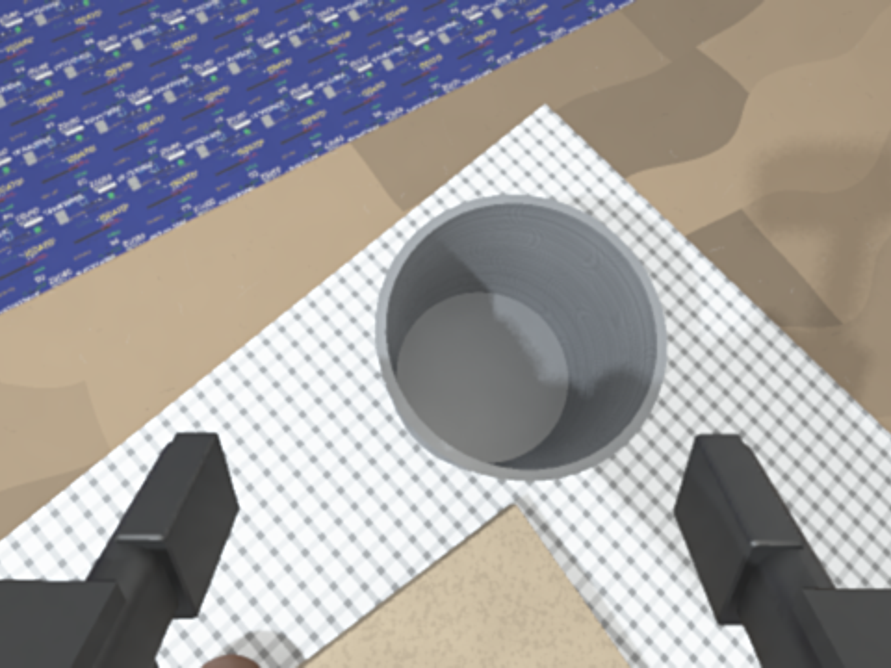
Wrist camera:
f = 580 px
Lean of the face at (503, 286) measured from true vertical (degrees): 5
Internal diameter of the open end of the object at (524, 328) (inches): 4
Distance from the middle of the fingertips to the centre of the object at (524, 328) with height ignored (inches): 2
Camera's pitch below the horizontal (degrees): 74
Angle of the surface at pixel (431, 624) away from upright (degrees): 90
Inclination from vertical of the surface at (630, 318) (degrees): 3
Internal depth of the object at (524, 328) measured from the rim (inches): 3
